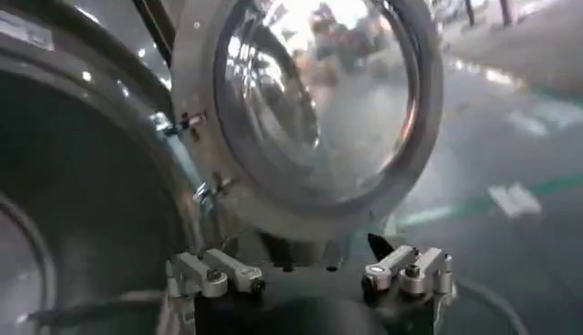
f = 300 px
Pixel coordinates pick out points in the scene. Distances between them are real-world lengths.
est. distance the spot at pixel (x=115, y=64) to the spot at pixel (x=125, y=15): 13.2 cm.
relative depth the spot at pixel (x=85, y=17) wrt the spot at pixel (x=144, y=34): -13.5 cm.
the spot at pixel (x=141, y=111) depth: 40.7 cm.
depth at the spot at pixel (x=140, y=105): 40.5 cm.
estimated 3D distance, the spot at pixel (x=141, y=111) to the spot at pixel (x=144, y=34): 16.6 cm.
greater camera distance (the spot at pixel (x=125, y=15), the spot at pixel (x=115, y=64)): The spot at pixel (x=125, y=15).
